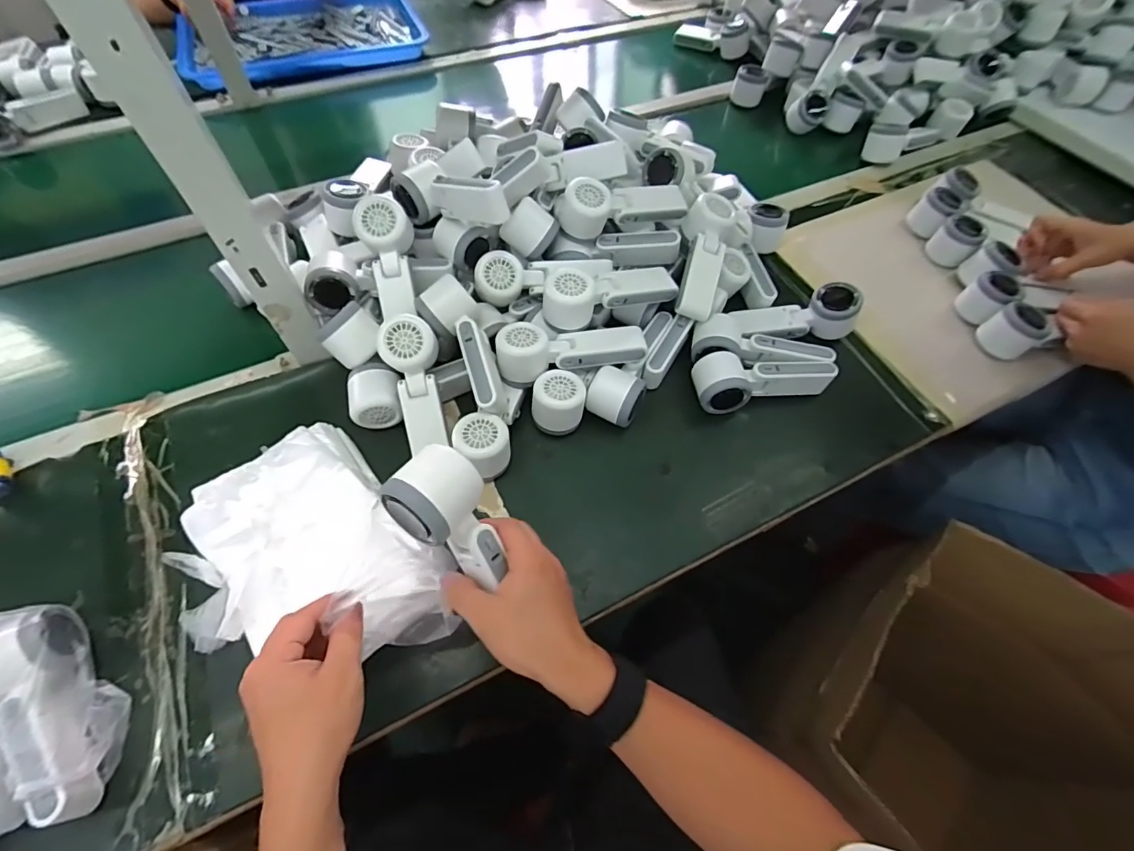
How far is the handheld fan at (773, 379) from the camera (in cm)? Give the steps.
Endpoints: (696, 393), (835, 363)
Physical size ≈ 16.9 cm
Size in pixels = sqrt((835 - 696)^2 + (393 - 363)^2) = 142 px
Focal length ≈ 500 px
Distance = focal length * physical size / size in pixels = 500 * 16.9 / 142 = 59.5 cm
